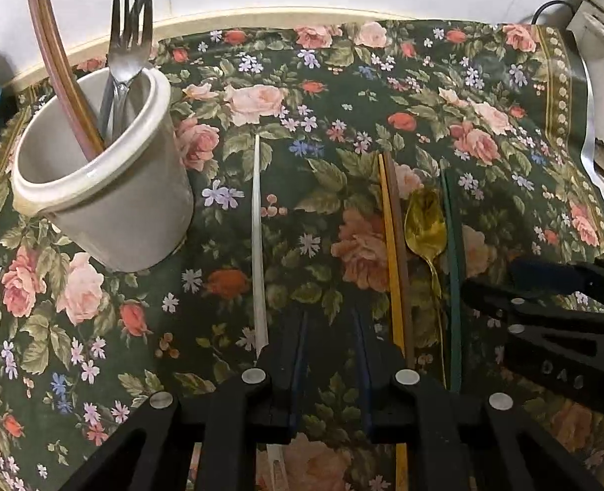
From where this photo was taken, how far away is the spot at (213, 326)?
about 16.4cm

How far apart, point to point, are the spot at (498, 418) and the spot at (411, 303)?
about 12.5cm

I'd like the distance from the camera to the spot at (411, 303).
about 17.9cm

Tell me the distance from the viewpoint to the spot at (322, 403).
about 15.0cm

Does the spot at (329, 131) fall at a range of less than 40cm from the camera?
yes

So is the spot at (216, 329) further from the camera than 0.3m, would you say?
no

